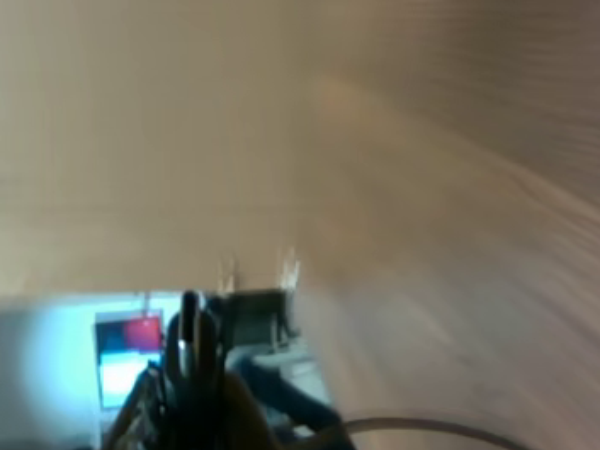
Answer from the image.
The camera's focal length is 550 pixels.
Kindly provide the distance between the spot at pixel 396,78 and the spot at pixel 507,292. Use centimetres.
20.8 cm
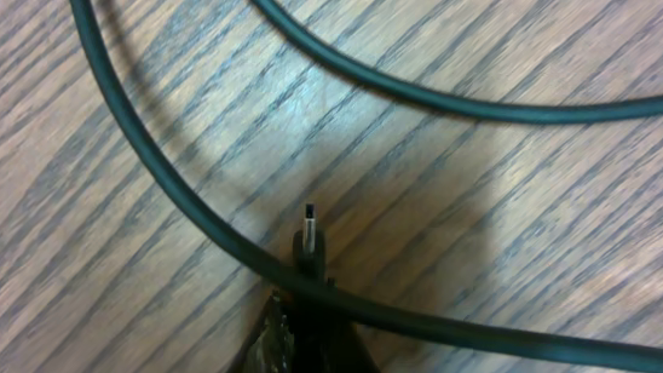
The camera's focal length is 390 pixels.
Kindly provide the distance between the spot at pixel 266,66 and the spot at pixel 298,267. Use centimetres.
5.4 cm
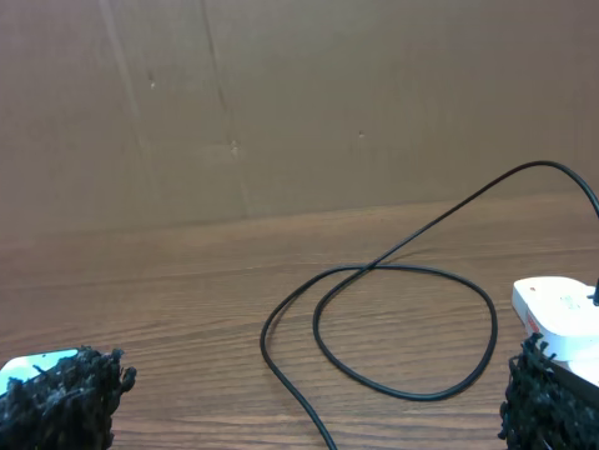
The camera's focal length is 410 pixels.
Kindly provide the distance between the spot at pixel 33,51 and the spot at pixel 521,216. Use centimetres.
73.3 cm
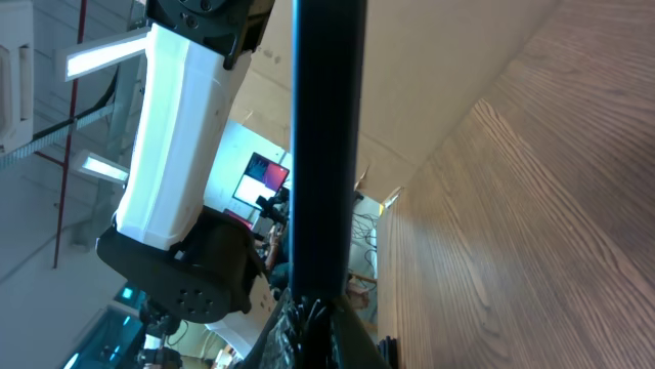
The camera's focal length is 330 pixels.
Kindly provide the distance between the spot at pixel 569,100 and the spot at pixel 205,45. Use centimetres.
52.9 cm
